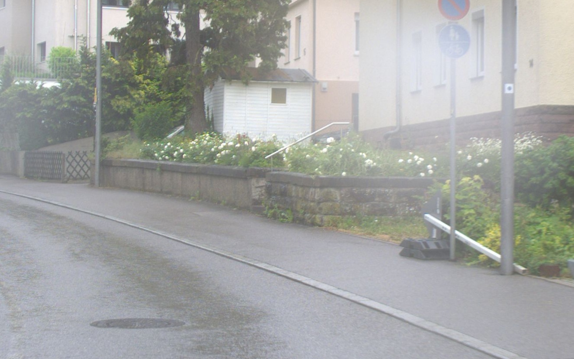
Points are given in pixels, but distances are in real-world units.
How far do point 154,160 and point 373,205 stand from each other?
15.6 metres

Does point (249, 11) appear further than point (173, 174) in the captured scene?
Yes

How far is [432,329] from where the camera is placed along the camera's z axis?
477 inches

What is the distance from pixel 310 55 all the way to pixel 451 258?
1297 inches

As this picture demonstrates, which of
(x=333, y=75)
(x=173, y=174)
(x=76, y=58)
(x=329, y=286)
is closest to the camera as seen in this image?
(x=329, y=286)

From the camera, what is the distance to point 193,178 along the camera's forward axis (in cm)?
3420

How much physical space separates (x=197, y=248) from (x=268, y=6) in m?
18.8

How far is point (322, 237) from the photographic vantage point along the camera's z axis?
23.3 meters

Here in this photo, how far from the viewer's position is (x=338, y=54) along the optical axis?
48798mm

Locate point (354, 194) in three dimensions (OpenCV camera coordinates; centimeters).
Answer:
(109, 24, 2418)

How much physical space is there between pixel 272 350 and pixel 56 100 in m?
40.8

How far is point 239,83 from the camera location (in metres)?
39.7

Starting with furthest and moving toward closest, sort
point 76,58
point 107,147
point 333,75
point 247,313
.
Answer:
1. point 76,58
2. point 333,75
3. point 107,147
4. point 247,313

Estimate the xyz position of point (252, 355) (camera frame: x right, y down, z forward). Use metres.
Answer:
(-0.25, 1.28, 10.92)

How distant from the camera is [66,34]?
6386 cm

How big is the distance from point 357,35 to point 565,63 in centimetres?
1962

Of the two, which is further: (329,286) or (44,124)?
(44,124)

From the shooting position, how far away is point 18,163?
2084 inches

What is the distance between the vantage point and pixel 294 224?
25.8 m

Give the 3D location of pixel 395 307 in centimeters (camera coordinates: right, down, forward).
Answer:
(99, 116, 1370)

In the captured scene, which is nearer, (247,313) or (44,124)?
(247,313)

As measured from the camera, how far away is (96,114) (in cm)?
5050

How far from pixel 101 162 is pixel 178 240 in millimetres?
28392
